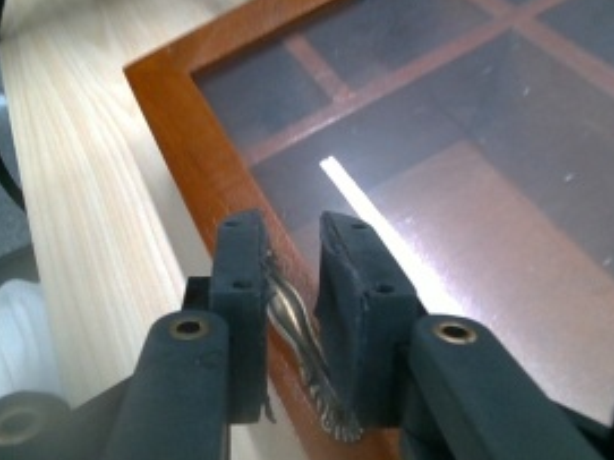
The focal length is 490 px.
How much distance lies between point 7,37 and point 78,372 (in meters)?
0.268

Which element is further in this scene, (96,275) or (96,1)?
(96,1)

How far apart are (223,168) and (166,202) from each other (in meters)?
0.082

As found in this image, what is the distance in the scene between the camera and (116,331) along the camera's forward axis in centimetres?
19.8

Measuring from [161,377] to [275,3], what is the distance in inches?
6.83

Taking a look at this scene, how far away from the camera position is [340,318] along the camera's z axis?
3.46 inches

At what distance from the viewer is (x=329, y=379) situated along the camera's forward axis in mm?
93

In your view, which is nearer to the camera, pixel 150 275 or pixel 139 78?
pixel 139 78

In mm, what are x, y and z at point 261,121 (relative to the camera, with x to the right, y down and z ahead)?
(-16, -39, 174)

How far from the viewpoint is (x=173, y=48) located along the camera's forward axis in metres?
0.186

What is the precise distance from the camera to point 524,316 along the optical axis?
0.157 m

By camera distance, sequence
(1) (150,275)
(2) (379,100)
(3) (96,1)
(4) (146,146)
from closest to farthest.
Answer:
(2) (379,100), (1) (150,275), (4) (146,146), (3) (96,1)

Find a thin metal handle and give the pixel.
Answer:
(302, 345)

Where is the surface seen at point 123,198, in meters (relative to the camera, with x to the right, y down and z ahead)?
(-0.090, -0.016, 0.233)

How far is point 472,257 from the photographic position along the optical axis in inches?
6.79

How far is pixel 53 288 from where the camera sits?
214 millimetres

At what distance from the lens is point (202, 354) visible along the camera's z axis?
0.208 ft

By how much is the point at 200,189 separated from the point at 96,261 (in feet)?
0.311
